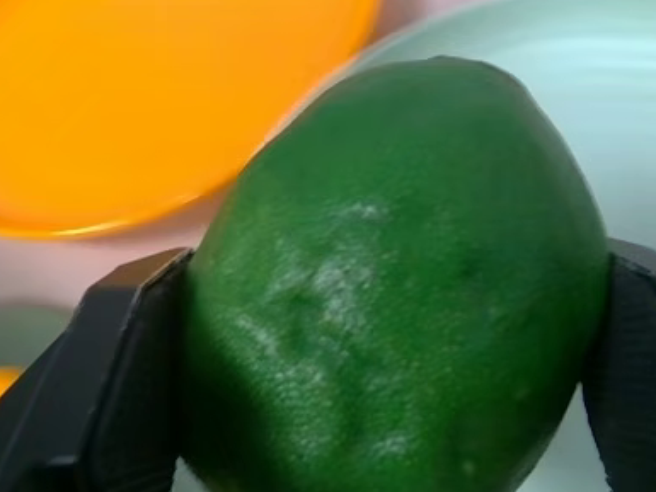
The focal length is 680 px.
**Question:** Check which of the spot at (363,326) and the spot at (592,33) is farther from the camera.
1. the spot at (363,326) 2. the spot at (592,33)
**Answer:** 2

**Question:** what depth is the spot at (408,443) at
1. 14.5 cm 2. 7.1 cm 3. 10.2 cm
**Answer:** 2

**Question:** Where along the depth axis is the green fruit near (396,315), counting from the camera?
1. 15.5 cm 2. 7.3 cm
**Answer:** 2

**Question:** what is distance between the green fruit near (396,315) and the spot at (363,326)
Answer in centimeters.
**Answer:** 0.4 cm.

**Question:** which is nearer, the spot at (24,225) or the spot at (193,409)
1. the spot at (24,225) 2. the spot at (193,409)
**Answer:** 2

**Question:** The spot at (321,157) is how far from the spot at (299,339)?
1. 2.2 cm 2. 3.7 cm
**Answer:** 1

